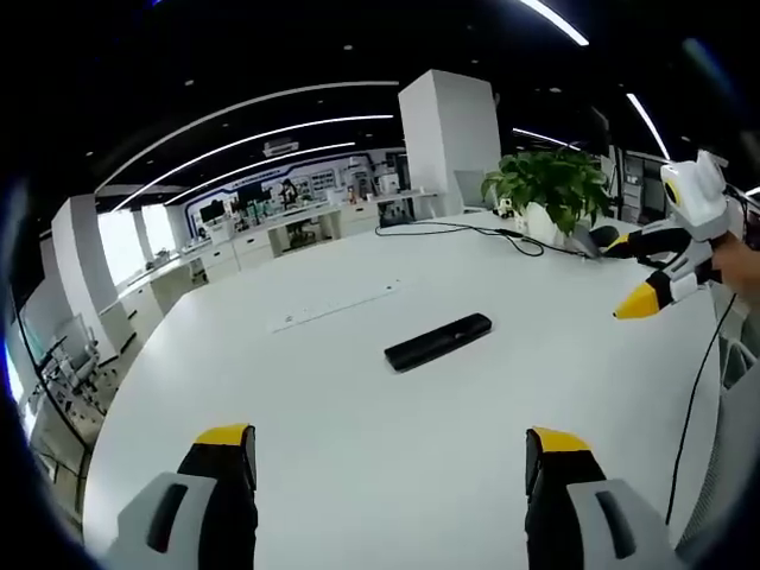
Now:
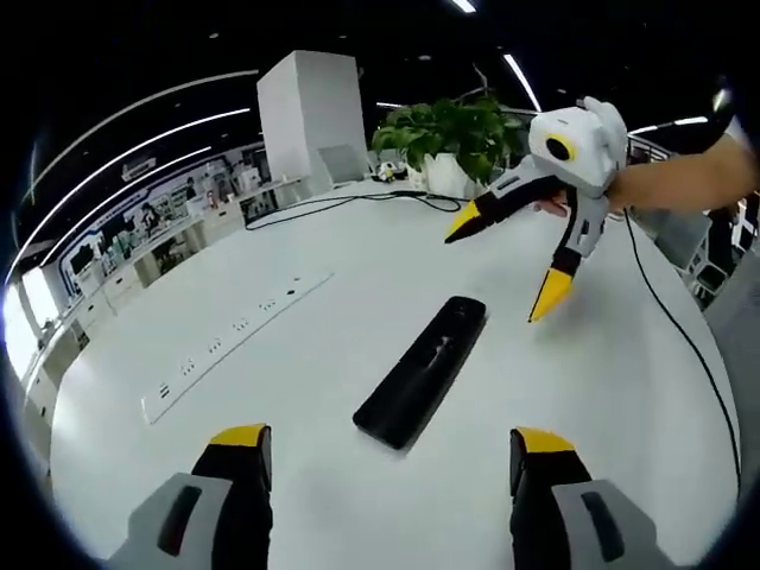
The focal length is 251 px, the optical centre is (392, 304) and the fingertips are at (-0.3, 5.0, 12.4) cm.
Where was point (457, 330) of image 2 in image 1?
[468, 333]
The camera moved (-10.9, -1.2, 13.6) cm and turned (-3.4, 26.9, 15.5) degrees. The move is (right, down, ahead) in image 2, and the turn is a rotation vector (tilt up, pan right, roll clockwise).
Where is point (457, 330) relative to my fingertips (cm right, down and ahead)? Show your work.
In image 1: (468, 333)
Lens distortion: small
With the camera's turn undone = (468, 333) rotated by (3.4, -26.9, -15.5) degrees = (352, 312)
Parallax in x = 352 - 457 = -105 px
Pixels from centre = 352 - 392 = -40 px
Depth = (focal length * move right - pixels from centre * move ahead) / parallax = (251 * (-10.9) - (-40) * 13.6) / (-105) = (-2735.9 - (-544)) / (-105) = -2191.9 / (-105) = 20.9 cm
Right of the camera ≈ 5.6 cm
Down from the camera ≈ 2.3 cm
From the fingertips = (right, down, depth) - fingertips = (5.6, 2.3, 20.9) - (-0.3, 5.0, 12.4) = (5.9, -2.7, 8.5) cm
Between the fingers? no
